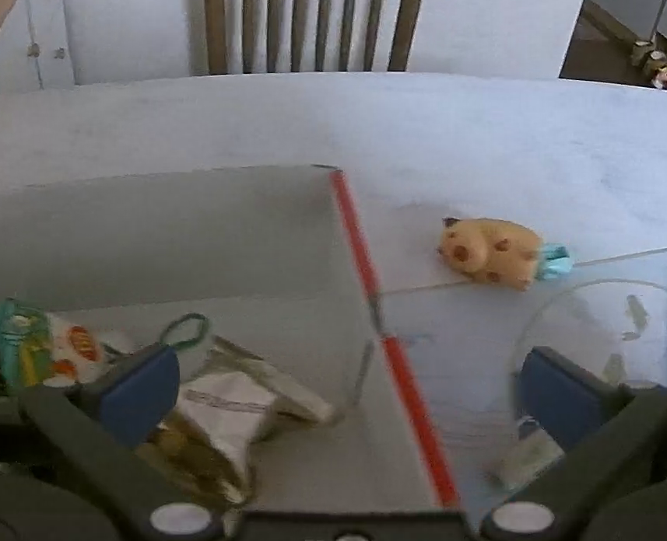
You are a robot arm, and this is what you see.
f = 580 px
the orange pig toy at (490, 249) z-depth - 404 mm
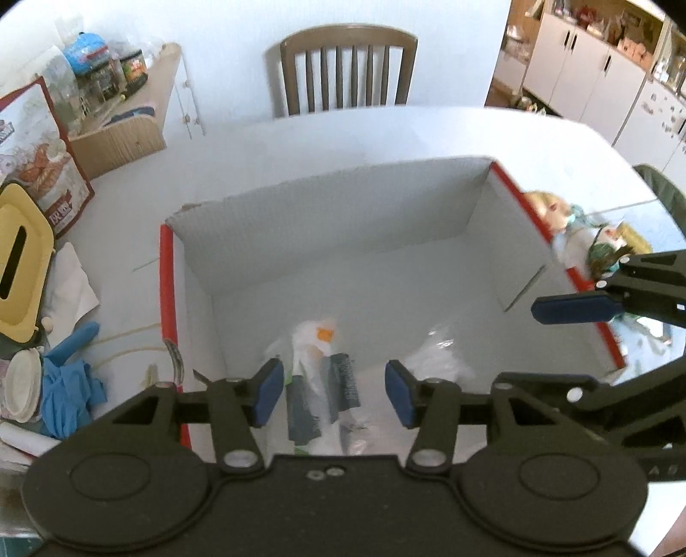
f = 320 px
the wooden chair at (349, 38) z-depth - 758 mm
